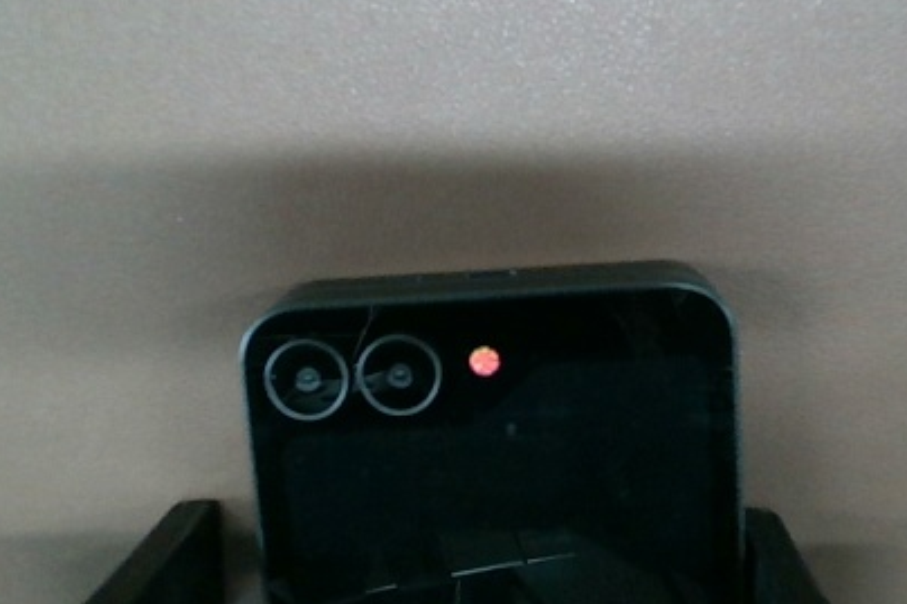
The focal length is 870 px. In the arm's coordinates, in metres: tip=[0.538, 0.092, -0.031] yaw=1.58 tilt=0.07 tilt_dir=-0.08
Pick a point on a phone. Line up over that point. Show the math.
Phone: at (495, 492)
Where the gripper would land: (480, 529)
Offset right in the picture: about 0.005 m
Offset up in the picture: about 0.026 m
Picture right, in the arm's axes = (cos(yaw), sin(yaw)) = (cos(1.58), sin(1.58)) = (-0.009, 1.000)
Picture up, in the arm's axes = (-sin(yaw), cos(yaw)) = (-1.000, -0.009)
Move = offset right * picture right + offset up * picture up = 0.005 * (-0.009, 1.000) + 0.026 * (-1.000, -0.009) = (-0.026, 0.005) m
Target = tip + move = (0.538, 0.092) + (-0.026, 0.005) = (0.512, 0.097) m
Length of the move = sqrt((-0.026)^2 + 0.005^2) = 0.026 m
Already lined up (within 0.02 m)? 0.026 >= 0.02, so no
